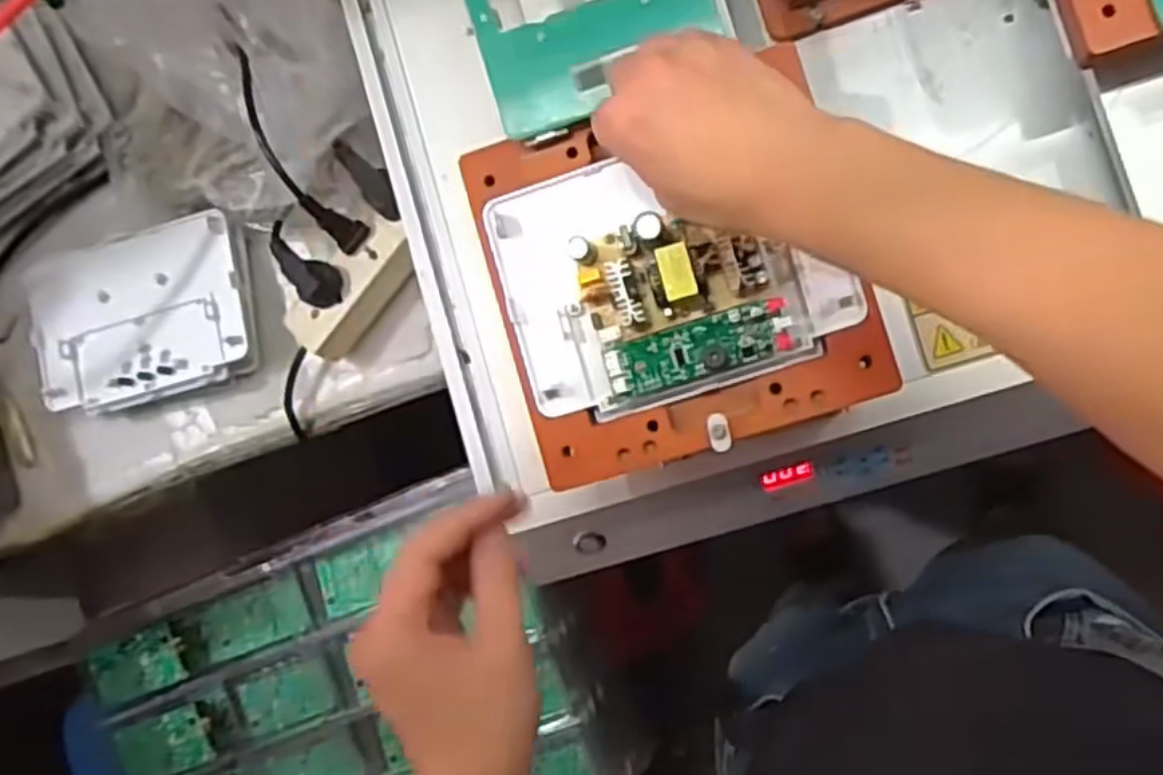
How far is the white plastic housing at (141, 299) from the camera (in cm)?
71.2
